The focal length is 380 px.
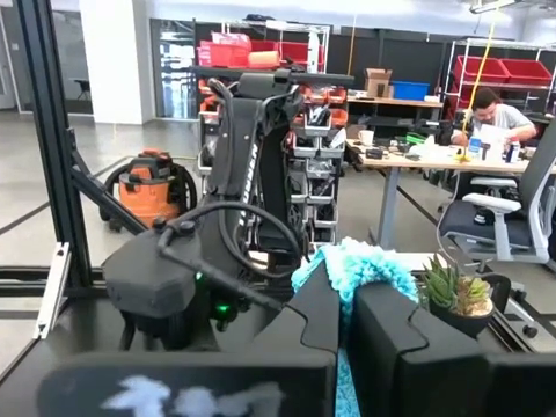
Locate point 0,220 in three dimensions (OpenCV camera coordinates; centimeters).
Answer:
(-203.3, 9.0, 287.0)

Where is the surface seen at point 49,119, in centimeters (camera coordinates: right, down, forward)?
(-33.6, -13.1, 57.2)

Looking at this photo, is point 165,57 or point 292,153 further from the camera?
point 165,57

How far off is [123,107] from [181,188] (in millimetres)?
3155

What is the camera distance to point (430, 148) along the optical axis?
232.6cm

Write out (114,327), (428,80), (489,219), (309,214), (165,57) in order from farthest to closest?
(165,57) > (428,80) > (309,214) > (489,219) > (114,327)

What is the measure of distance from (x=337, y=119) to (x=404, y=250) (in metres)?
1.06

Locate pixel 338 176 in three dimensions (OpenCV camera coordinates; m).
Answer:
(0.375, -0.194, 2.273)

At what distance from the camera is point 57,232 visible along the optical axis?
637 mm

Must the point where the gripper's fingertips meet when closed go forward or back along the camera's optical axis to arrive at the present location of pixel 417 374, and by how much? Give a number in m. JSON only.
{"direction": "back", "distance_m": 0.057}

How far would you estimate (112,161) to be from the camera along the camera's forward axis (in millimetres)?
3846

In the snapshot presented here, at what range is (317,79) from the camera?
6.718 feet

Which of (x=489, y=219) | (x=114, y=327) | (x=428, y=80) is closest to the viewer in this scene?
(x=114, y=327)

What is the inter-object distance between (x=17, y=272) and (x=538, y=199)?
6.455 ft

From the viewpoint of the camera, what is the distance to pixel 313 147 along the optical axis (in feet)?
7.00

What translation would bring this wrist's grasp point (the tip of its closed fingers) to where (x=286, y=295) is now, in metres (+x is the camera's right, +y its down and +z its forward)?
(-0.001, 0.141, 0.579)

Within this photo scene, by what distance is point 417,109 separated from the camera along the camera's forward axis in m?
3.81

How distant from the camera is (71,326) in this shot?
23.60 inches

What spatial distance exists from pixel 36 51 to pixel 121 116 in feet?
17.32

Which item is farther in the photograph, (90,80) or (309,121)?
(90,80)

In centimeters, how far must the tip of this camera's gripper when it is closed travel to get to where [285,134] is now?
43.7

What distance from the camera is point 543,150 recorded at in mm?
1800

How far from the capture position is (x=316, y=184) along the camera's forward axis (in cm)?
225.2

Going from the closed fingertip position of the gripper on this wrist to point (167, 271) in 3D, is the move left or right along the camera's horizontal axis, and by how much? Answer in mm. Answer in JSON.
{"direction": "left", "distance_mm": 94}

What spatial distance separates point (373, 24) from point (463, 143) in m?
2.82

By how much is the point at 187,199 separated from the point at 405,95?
248.0 cm

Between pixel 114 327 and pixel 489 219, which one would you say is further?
pixel 489 219
